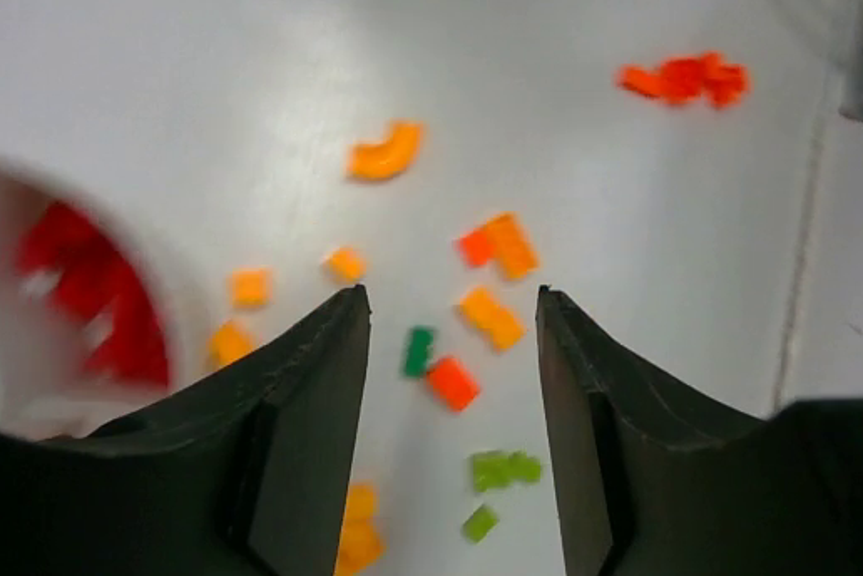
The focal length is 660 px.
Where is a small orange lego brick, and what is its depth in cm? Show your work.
Pixel: (449, 379)
Edges: (434, 365), (471, 401)
Size in the image = √((471 − 434)² + (401 − 365)²) = 52 px
True size ≈ 2.5 cm
Distance = focal length × true size / size in the image = 660 × 2.5 / 52 = 31.7 cm
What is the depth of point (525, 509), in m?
0.323
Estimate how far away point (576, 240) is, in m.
0.344
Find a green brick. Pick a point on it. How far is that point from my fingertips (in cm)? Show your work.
Where the fingertips would meet: pixel (449, 307), depth ≈ 14.9 cm
Green brick: pixel (418, 342), depth ≈ 31.2 cm
Ahead = object depth − fingertip depth = 31.2 − 14.9 = 16.3 cm
Right of the fingertips ≈ -2.2 cm
Down from the fingertips ≈ 3.7 cm
Distance = √(ahead² + right² + down²) = √(16.3² + (-2.2)² + 3.7²) = 16.9 cm
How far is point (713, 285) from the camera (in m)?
0.361
